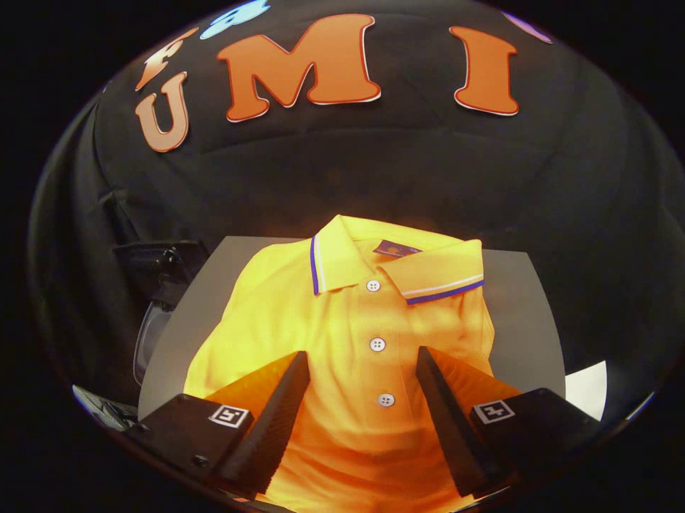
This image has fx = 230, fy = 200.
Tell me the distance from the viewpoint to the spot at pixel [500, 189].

49.3 centimeters.

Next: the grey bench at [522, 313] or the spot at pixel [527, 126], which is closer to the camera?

The grey bench at [522, 313].

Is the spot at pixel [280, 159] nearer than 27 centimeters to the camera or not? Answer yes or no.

No.

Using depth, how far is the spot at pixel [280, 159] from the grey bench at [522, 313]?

62.8 centimeters.

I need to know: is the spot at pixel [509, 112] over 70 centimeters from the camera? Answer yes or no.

No.

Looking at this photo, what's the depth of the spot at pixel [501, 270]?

24.4 centimeters.

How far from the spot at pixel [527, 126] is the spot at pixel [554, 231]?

45.1 centimeters.

